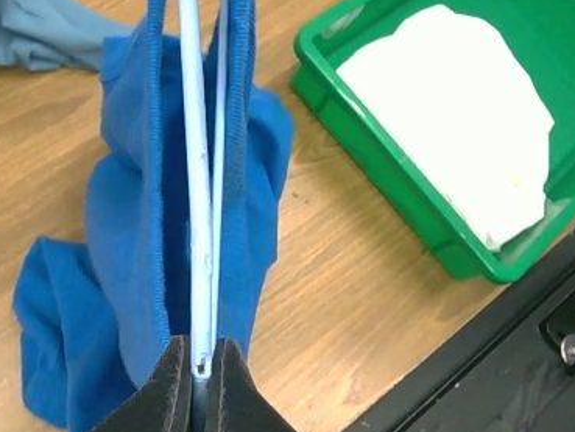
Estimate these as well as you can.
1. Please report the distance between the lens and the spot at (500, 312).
20.8 in
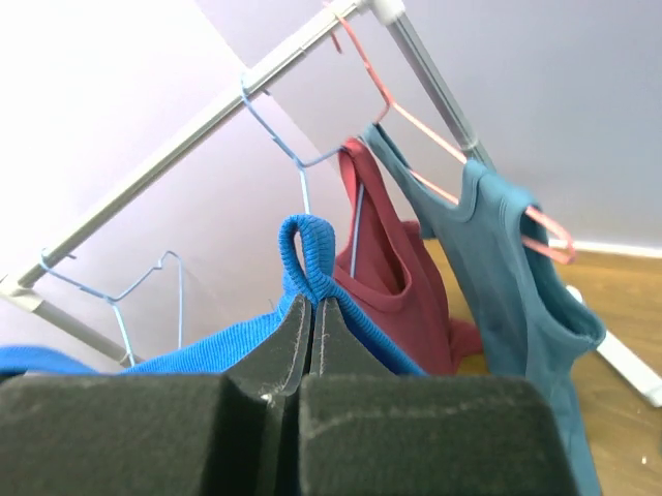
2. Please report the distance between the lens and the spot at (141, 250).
29.3 in
